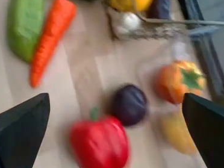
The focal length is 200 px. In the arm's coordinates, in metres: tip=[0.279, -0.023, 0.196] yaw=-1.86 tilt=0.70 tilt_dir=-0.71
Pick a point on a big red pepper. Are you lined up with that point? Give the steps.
Big red pepper: pixel (99, 144)
Where the gripper would land, going straight down: (59, 119)
Offset right in the picture ~ 0.040 m
Offset up in the picture ~ -0.033 m
Picture right, in the arm's axes = (cos(yaw), sin(yaw)) = (cos(-1.86), sin(-1.86)) = (-0.285, -0.958)
Picture up, in the arm's axes = (-sin(yaw), cos(yaw)) = (0.958, -0.285)
Move = offset right * picture right + offset up * picture up = 0.040 * (-0.285, -0.958) + (-0.033) * (0.958, -0.285) = (-0.043, -0.029) m
Goal = tip + move = (0.279, -0.023) + (-0.043, -0.029) = (0.236, -0.052) m
Length of the move = sqrt((-0.043)**2 + (-0.029)**2) = 0.052 m
Lined up (within 0.02 m)? 0.052 >= 0.02, so no
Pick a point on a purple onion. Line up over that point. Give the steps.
Purple onion: pixel (129, 102)
Where the gripper would land, going straight down: (59, 119)
Offset right in the picture ~ 0.096 m
Offset up in the picture ~ 0.024 m
Picture right, in the arm's axes = (cos(yaw), sin(yaw)) = (cos(-1.86), sin(-1.86)) = (-0.285, -0.958)
Picture up, in the arm's axes = (-sin(yaw), cos(yaw)) = (0.958, -0.285)
Move = offset right * picture right + offset up * picture up = 0.096 * (-0.285, -0.958) + 0.024 * (0.958, -0.285) = (-0.004, -0.099) m
Goal = tip + move = (0.279, -0.023) + (-0.004, -0.099) = (0.275, -0.122) m
Length of the move = sqrt((-0.004)**2 + (-0.099)**2) = 0.099 m
Already lined up (within 0.02 m)? 0.099 >= 0.02, so no
